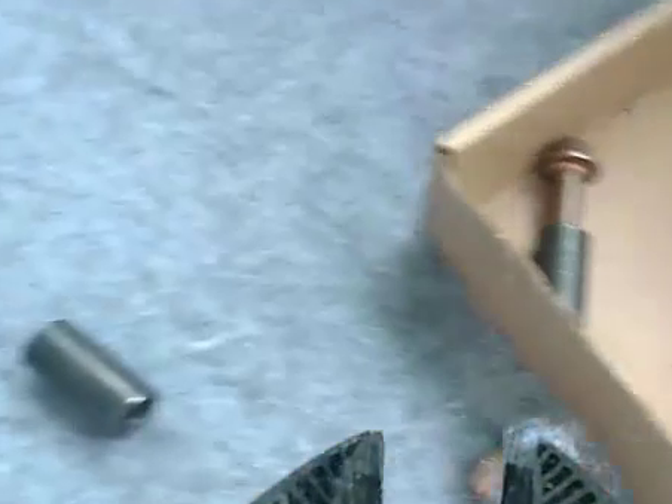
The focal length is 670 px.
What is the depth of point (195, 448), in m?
0.197
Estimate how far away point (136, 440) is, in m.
0.195
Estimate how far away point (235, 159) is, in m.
0.226
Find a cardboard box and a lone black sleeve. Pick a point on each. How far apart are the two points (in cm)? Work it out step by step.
Cardboard box: at (530, 287), depth ≈ 18.0 cm
Lone black sleeve: at (88, 375), depth ≈ 18.5 cm
Gap across the image ≈ 12.3 cm
Depth gap = 18.5 - 18.0 = 0.5 cm
Straight-line distance = √(gap across the image² + depth gap²) = √(12.3² + 0.5²) = 12.3 cm
